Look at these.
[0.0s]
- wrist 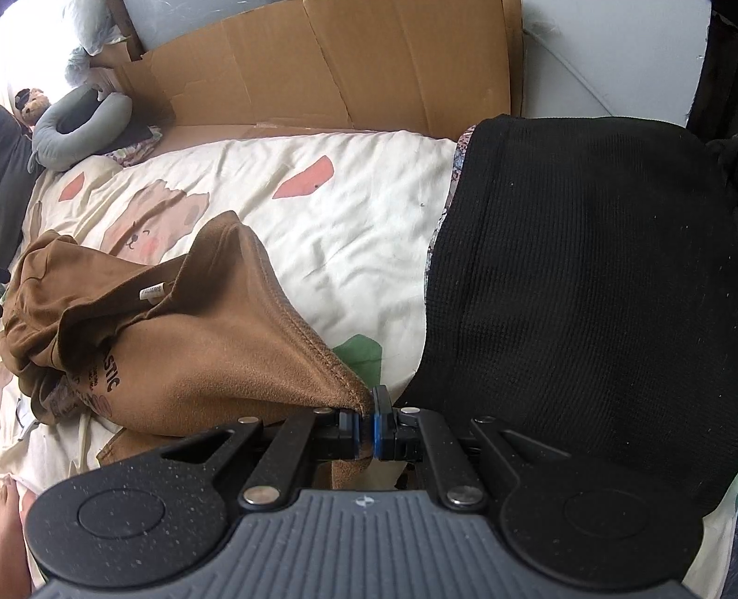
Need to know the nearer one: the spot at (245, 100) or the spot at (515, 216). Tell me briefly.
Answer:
The spot at (515, 216), I think.
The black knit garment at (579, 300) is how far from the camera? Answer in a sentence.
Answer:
It's roughly 14.9 cm from the lens.
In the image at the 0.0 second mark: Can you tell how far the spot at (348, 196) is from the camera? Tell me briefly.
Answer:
35.1 cm.
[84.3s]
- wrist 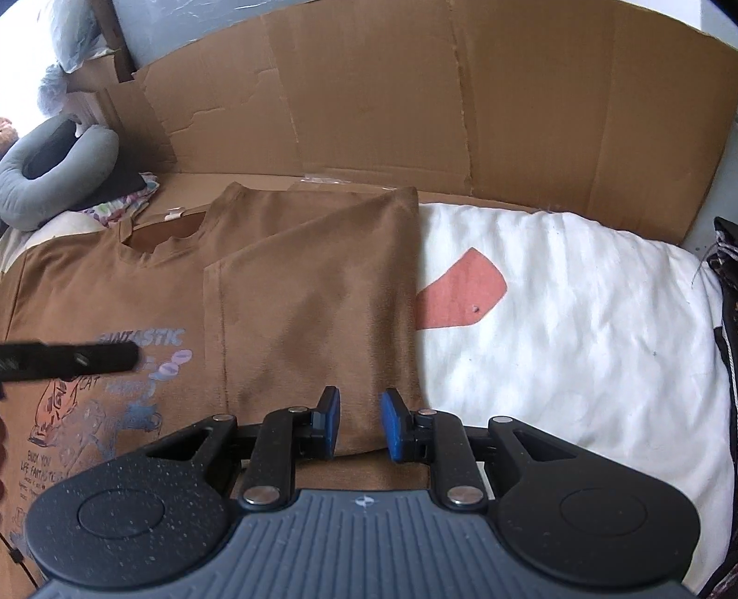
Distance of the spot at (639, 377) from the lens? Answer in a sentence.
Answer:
Its depth is about 17.3 cm.
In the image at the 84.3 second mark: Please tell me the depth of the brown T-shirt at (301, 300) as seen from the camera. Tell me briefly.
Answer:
About 25.2 cm.
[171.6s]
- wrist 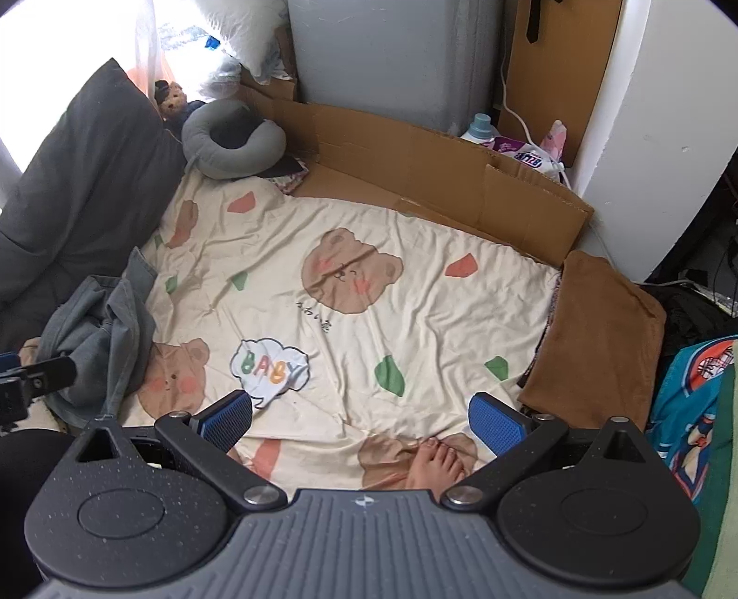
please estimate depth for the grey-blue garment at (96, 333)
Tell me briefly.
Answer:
Close to 57.7 cm.
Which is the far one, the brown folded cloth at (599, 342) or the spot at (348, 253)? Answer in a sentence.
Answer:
The spot at (348, 253) is the more distant one.
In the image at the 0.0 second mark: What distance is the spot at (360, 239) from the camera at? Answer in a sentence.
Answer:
It's 31.6 cm away.
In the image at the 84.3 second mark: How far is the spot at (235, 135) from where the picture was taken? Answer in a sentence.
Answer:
I'd say 43.4 cm.
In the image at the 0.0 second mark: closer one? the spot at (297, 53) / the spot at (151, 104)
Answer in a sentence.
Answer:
The spot at (297, 53) is closest.
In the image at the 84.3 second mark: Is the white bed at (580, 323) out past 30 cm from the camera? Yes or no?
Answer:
No
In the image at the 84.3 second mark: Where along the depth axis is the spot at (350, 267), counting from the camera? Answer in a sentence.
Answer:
The camera is 26.3 cm from the spot at (350, 267).
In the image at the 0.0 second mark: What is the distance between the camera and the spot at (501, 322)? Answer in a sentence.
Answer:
It's about 16.4 cm away.
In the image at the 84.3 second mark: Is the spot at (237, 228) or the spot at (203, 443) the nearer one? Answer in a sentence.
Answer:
The spot at (203, 443) sits closer.
